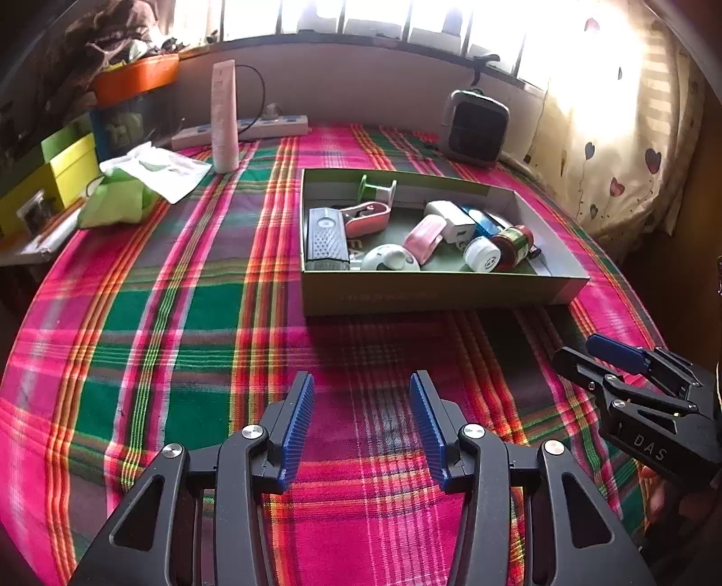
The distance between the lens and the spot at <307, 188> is 24.3cm.
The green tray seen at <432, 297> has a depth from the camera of 16.5cm.
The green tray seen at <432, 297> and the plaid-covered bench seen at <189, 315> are 15.4cm apart.
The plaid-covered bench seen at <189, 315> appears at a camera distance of 15.4cm.
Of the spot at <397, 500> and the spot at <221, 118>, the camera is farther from the spot at <221, 118>.
